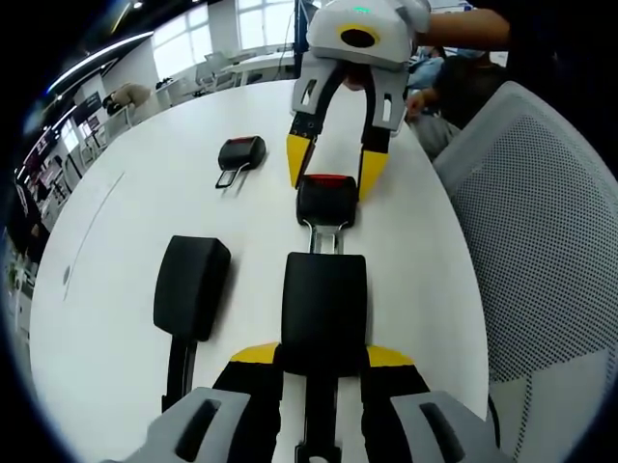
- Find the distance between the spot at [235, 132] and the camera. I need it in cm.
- 27.8 cm, roughly.
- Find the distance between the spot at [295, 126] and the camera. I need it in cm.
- 15.8 cm, roughly.
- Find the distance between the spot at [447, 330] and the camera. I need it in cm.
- 12.8 cm, roughly.
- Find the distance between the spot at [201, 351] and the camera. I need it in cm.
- 12.0 cm, roughly.
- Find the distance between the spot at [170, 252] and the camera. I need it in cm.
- 12.8 cm, roughly.
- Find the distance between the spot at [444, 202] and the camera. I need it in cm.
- 19.6 cm, roughly.
